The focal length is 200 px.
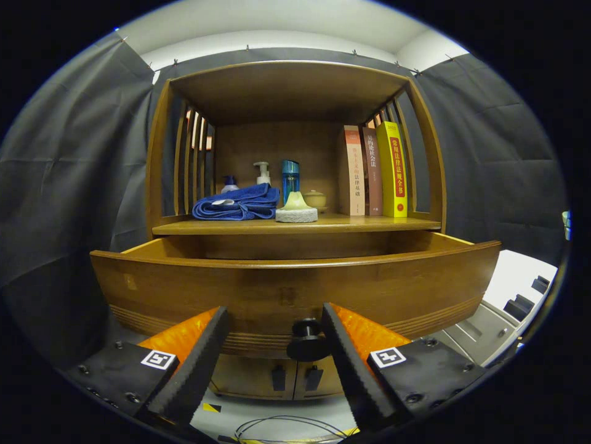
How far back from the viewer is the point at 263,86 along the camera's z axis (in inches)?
15.39

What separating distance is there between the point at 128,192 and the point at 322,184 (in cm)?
91.0

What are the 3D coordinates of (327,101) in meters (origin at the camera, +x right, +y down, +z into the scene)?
(0.104, -0.402, 0.484)

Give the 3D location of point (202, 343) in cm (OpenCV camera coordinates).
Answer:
(-4.8, 7.5, 8.1)

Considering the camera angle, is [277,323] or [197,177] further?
[197,177]

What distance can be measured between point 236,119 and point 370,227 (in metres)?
0.59

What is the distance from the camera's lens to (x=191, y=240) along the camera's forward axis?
386 millimetres

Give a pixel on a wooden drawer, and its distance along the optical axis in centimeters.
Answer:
[292,287], 14.6 centimeters

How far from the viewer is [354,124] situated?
0.66 meters

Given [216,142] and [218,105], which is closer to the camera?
[218,105]

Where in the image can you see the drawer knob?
(308, 340)

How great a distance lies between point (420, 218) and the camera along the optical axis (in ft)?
1.27

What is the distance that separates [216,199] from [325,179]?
0.38 metres

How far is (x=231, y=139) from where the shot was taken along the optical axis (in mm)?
637

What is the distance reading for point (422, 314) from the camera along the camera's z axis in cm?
16.0

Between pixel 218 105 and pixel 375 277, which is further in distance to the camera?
pixel 218 105

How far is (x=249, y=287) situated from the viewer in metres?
0.14

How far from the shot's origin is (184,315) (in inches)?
5.75

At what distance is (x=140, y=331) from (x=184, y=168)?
1.405ft
